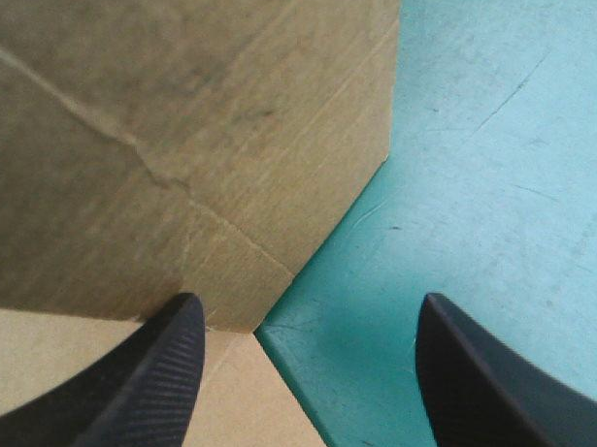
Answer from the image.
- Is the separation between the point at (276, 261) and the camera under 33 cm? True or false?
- True.
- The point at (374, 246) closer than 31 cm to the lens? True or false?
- True.
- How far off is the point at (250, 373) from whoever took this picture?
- About 21.6 cm from the camera.
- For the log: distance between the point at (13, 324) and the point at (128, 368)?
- Approximately 18.9 cm.
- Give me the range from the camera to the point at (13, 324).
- 23.7 cm from the camera.
